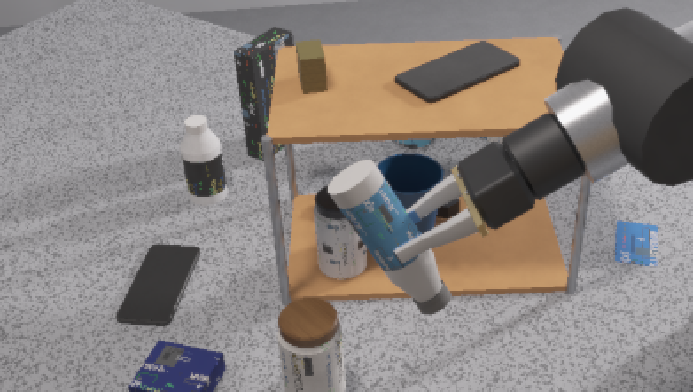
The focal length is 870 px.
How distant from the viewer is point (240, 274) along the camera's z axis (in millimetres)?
1142

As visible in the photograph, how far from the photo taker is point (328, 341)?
2.961ft

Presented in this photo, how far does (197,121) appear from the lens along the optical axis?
47.63 inches

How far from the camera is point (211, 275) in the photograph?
1.142 m

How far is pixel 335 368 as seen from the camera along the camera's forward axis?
925 mm

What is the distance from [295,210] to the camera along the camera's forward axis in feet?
4.037

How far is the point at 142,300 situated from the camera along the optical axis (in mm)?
1099

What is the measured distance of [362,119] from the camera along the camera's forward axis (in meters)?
0.969

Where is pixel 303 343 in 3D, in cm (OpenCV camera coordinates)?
(-4.3, 15.0, 88.9)

